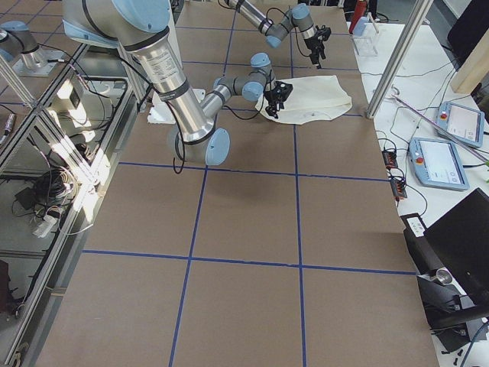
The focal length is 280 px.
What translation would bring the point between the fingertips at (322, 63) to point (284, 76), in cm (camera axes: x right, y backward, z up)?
-19.5, -7.9, -4.3
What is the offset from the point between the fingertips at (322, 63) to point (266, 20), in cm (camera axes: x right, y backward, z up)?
-31.9, 13.8, 16.3
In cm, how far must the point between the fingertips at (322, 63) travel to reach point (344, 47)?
41.1
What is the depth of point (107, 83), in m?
2.763
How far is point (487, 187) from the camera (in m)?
1.325
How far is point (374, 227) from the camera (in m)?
1.093
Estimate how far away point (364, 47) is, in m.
1.989
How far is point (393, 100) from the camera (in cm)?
166.6
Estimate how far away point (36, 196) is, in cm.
197.7
